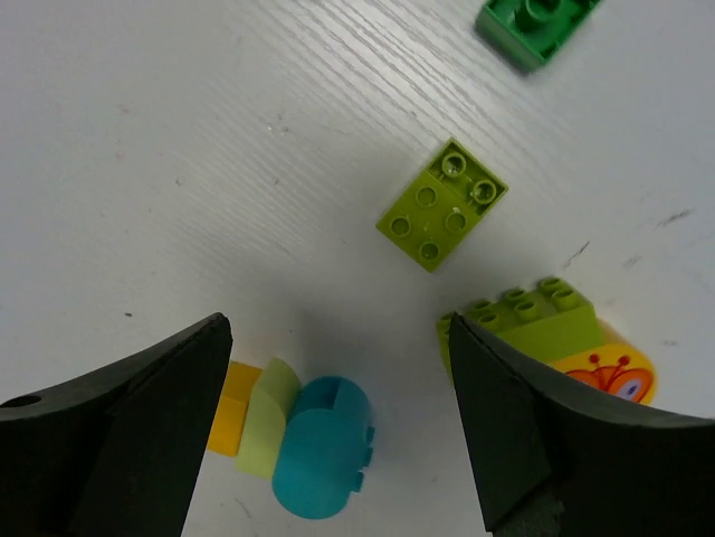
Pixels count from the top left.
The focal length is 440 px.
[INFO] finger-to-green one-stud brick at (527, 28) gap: 5.0 inches
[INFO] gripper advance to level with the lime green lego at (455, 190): 2.4 inches
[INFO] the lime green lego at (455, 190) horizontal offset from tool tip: right by 1.8 inches
